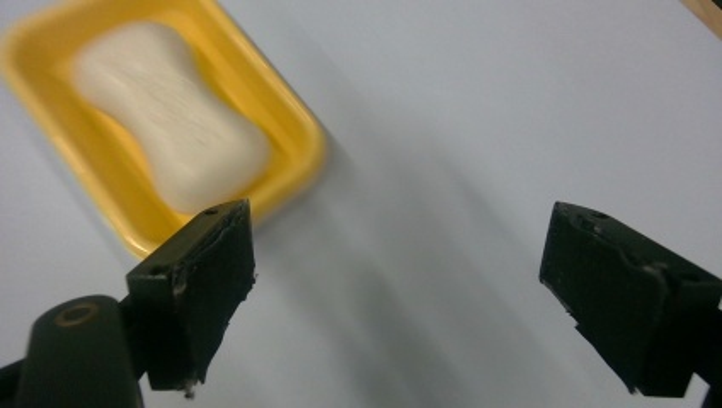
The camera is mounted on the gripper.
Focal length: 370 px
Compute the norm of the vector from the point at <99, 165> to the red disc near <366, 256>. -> no red disc visible
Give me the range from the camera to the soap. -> around 15.0 centimetres
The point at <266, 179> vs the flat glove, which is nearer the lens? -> not found
